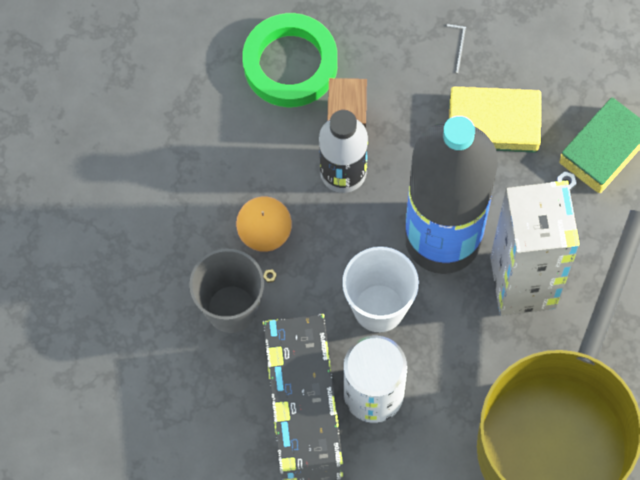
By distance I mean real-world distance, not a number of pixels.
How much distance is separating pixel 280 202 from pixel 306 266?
8.0 cm

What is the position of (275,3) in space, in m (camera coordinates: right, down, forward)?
(-0.054, -0.285, 2.151)

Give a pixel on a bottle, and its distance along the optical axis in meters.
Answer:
(449, 195), 1.810 meters

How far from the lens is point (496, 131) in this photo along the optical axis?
81.09 inches

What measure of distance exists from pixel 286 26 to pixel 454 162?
0.416m

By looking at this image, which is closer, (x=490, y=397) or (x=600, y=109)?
(x=490, y=397)

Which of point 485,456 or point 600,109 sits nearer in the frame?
point 485,456

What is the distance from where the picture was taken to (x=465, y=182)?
1798 mm

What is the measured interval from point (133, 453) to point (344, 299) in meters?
0.293

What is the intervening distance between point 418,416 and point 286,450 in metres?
0.175

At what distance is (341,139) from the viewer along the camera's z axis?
195.3 cm

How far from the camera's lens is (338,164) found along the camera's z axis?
1987mm

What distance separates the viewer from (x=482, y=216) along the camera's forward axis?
190.3 cm

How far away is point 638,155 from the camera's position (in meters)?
2.078

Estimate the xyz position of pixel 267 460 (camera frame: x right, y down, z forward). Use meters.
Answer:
(-0.058, 0.242, 1.961)

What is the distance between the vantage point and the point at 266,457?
1962 millimetres

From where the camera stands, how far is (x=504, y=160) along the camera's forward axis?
207.8 centimetres
